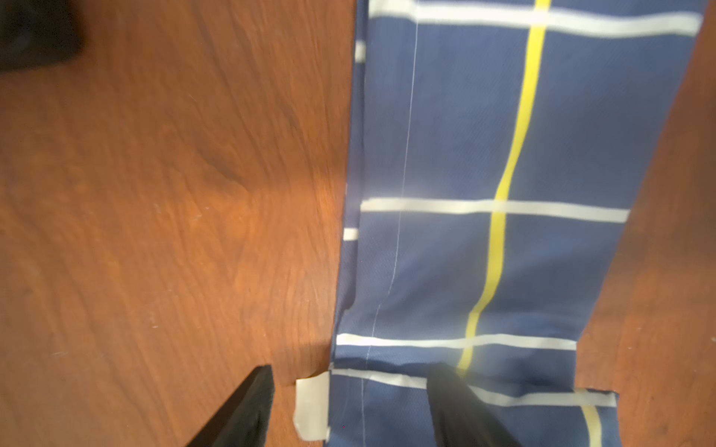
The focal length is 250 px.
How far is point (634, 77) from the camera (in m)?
0.16
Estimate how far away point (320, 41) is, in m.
0.15
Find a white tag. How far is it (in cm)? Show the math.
Pixel: (311, 388)
Endpoints: (295, 406), (328, 406)
Apparent span = 328 - 295 = 33 px
Physical span ≈ 2.8 cm
Distance from the camera = focal length * physical span / apparent span = 250 * 2.8 / 33 = 21.2 cm
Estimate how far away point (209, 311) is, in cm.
19.4
